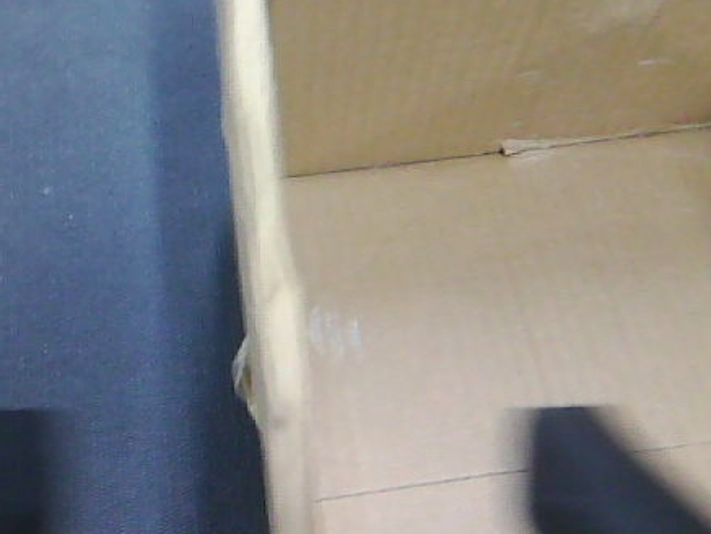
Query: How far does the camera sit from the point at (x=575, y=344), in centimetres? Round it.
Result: 34 cm
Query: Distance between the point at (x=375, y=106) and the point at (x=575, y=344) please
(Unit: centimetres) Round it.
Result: 13 cm
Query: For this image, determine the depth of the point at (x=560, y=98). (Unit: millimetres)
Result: 340 mm
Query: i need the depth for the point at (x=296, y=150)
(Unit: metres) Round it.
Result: 0.34 m
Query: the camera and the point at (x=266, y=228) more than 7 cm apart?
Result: yes
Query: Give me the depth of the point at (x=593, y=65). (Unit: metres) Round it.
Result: 0.32 m
